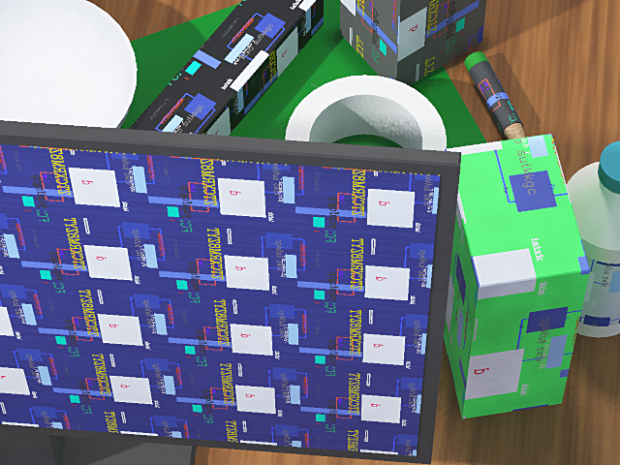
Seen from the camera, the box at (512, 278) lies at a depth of 4 feet.
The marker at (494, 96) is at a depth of 5 feet.
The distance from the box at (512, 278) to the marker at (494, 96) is 1 foot.
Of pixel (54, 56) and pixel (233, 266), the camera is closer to pixel (233, 266).
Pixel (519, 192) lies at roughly 4 feet from the camera.
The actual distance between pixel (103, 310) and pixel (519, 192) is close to 1 foot.
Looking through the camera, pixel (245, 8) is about 5 feet away.
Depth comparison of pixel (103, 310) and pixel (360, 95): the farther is pixel (360, 95).
